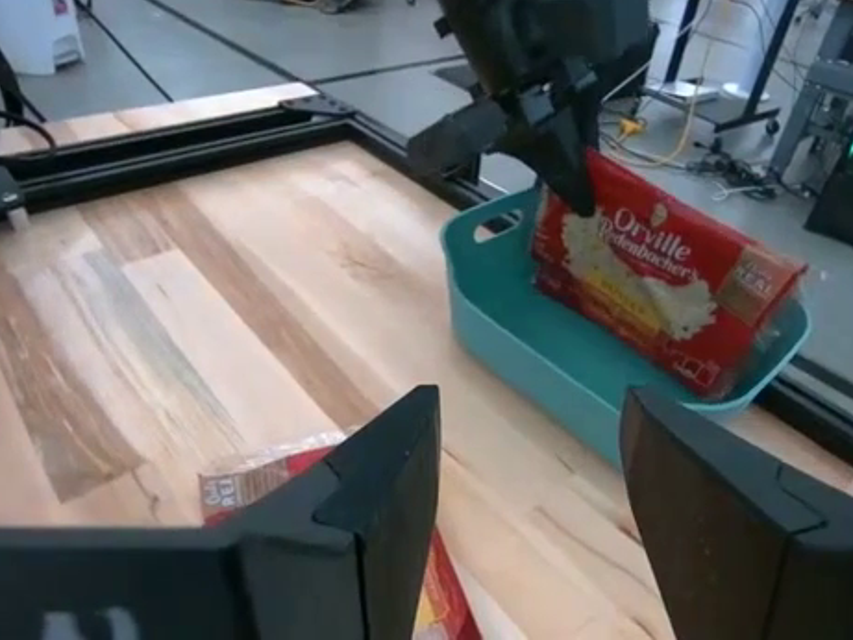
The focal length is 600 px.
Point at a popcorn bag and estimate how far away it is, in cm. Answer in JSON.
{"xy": [646, 267], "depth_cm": 39.4}
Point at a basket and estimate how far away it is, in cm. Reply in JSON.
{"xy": [572, 393], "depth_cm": 32.9}
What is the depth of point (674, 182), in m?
2.618
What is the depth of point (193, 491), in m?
0.302
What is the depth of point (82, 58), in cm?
298.6
